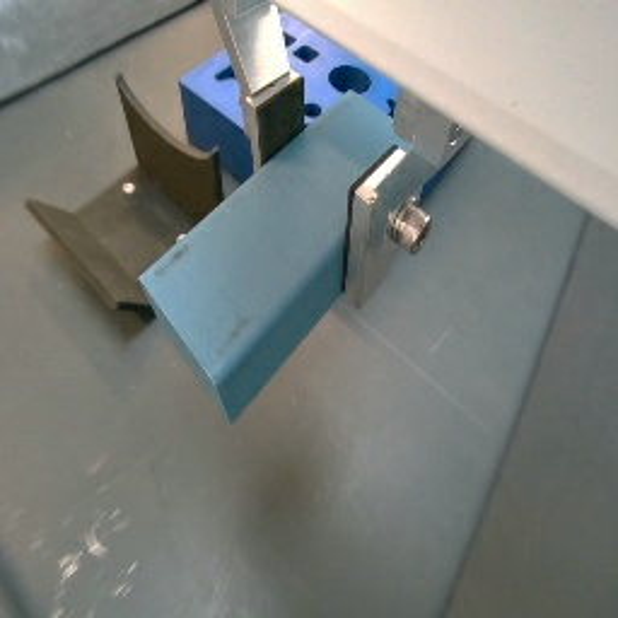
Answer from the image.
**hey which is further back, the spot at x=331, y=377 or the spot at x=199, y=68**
Probably the spot at x=199, y=68.

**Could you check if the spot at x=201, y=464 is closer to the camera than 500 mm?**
Yes.

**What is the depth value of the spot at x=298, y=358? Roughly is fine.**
About 287 mm from the camera.

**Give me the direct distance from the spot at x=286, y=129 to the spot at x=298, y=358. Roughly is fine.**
I get 164 mm.

